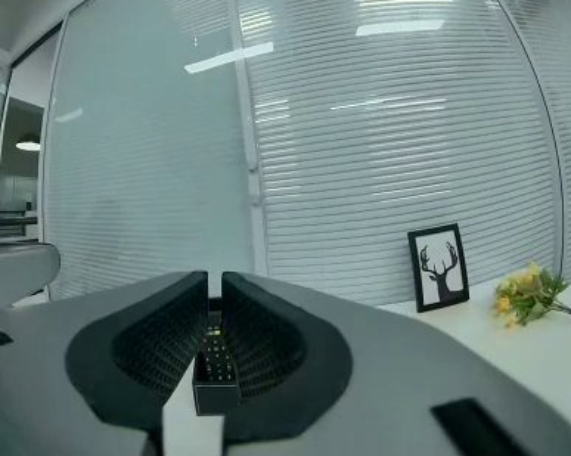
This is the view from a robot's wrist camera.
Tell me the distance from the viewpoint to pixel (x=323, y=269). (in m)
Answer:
0.686 m
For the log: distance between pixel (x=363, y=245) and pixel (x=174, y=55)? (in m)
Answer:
0.928 m
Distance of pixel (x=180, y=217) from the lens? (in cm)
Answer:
68.9 cm
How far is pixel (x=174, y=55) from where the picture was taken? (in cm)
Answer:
59.6 cm
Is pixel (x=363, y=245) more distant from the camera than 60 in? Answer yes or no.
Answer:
no
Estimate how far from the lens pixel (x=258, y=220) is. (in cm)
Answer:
64.7 cm
